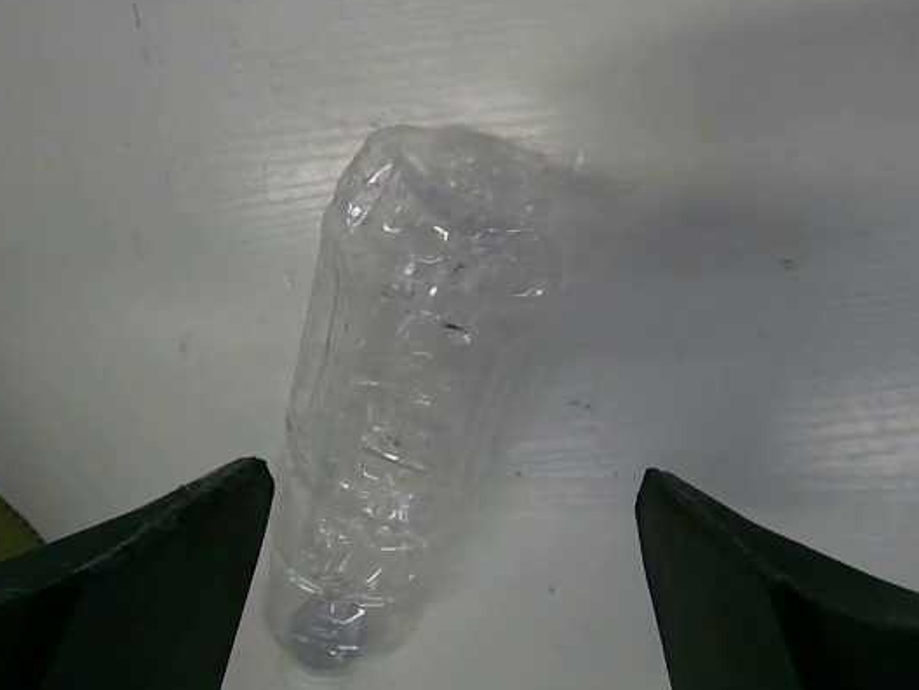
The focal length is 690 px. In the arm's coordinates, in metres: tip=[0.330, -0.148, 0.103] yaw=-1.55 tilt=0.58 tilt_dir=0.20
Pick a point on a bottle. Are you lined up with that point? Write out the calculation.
Bottle: pixel (441, 263)
Spot straight below the gripper: (490, 374)
Offset right in the image ≈ -0.015 m
Offset up in the image ≈ 0.035 m
Image right, in the arm's axes = (cos(yaw), sin(yaw)) = (cos(-1.55), sin(-1.55)) = (0.021, -1.000)
Image up, in the arm's axes = (-sin(yaw), cos(yaw)) = (1.000, 0.021)
Move = offset right × image right + offset up × image up = -0.015 × (0.021, -1.000) + 0.035 × (1.000, 0.021) = (0.035, 0.016) m
New position = tip + move = (0.330, -0.148) + (0.035, 0.016) = (0.365, -0.132) m
Distance to move = √(0.035² + 0.016²) = 0.038 m
Lined up (within 0.02 m)? 0.038 ≥ 0.02, so no
